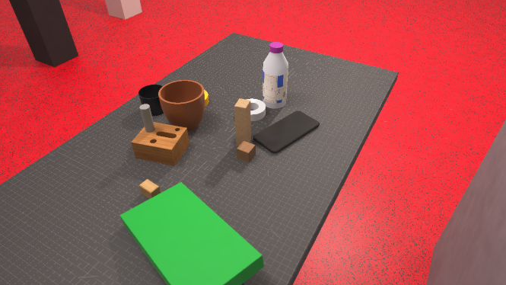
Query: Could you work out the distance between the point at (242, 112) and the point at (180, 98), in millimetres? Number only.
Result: 193
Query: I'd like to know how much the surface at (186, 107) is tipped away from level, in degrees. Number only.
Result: 89
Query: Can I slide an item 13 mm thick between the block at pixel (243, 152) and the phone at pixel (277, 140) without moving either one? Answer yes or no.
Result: Yes.
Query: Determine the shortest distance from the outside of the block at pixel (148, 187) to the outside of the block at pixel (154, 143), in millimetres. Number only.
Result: 64
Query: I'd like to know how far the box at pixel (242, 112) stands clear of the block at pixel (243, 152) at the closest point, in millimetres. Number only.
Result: 10
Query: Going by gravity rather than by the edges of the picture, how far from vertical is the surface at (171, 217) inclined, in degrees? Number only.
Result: 81
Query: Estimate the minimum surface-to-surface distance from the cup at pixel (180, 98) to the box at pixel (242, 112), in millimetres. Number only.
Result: 86
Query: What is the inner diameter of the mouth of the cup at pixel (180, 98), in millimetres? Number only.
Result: 86
